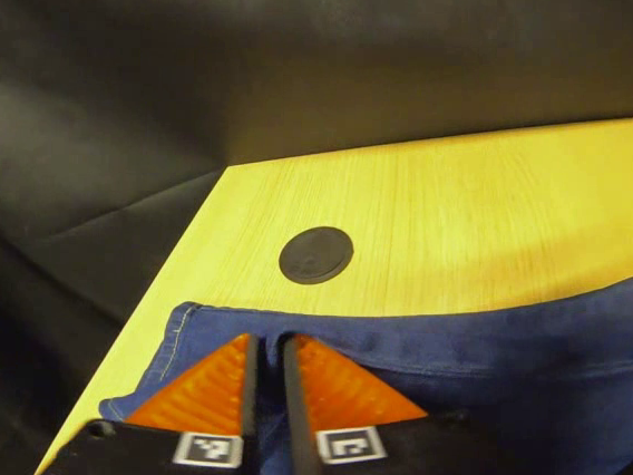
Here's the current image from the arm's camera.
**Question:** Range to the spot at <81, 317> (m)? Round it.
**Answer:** Roughly 0.55 m

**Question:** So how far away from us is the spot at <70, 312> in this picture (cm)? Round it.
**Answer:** Roughly 54 cm

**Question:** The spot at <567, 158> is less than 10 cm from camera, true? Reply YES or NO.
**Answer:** NO

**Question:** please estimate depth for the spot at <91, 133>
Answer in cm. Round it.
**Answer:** Roughly 33 cm

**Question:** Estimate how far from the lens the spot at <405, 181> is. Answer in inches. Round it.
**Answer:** Roughly 11 in

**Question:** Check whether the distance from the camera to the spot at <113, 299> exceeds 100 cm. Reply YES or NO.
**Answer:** NO

